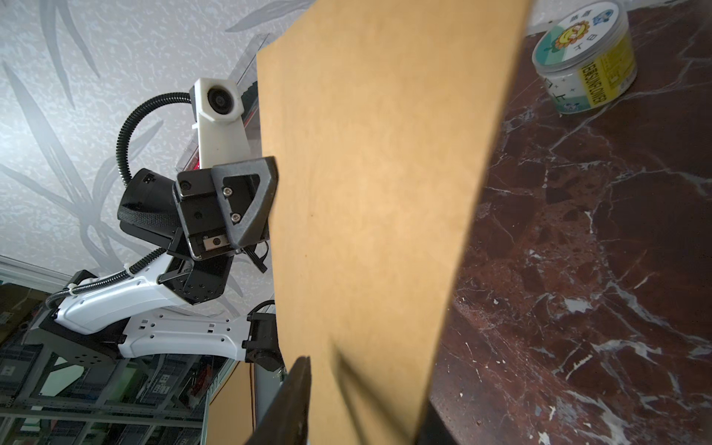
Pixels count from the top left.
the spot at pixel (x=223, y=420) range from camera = 69.5 centimetres
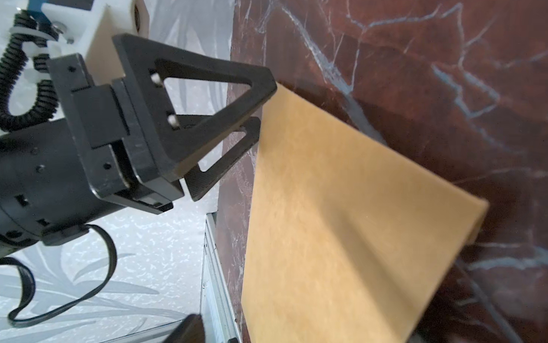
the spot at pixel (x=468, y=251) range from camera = 7.3 centimetres
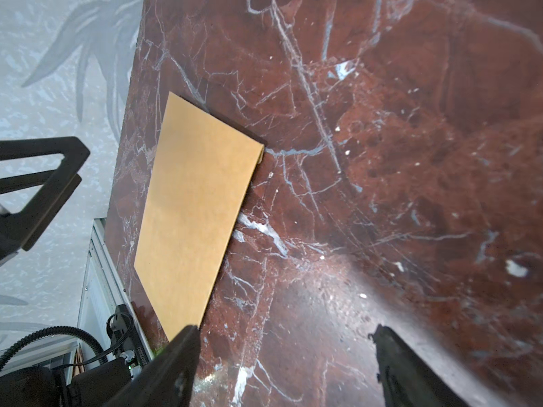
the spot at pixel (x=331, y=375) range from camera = 13.6 centimetres
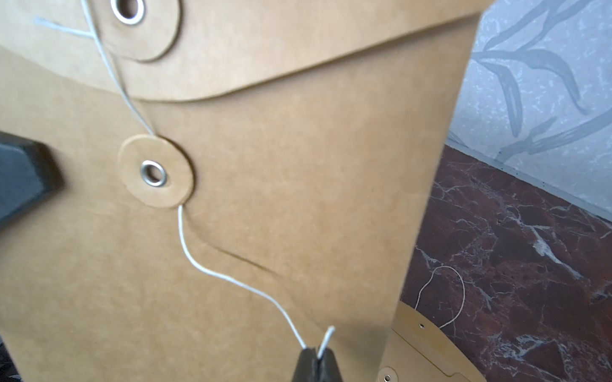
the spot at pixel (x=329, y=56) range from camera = 7.1 centimetres
